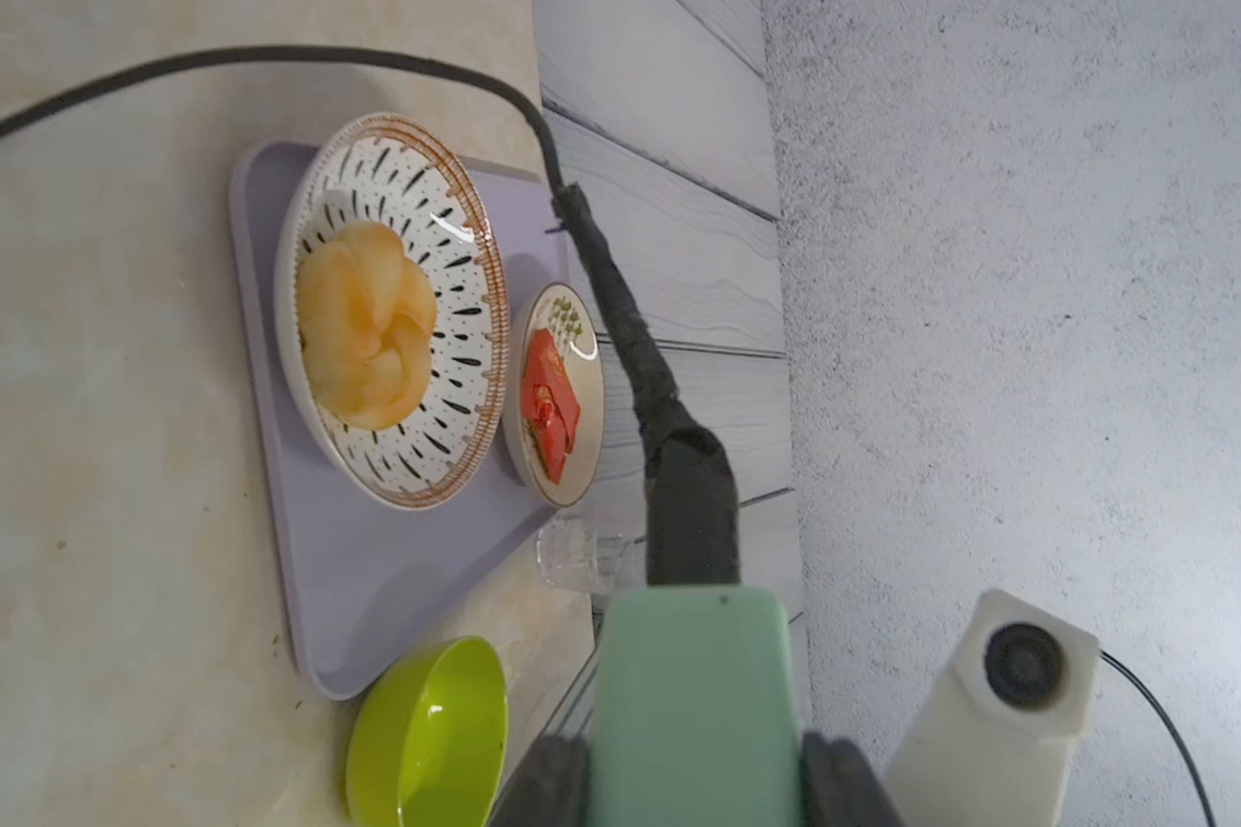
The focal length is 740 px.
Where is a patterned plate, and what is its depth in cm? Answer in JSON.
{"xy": [387, 173], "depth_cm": 42.8}
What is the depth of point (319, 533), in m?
0.38
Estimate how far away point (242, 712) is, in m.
0.34
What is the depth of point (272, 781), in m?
0.35
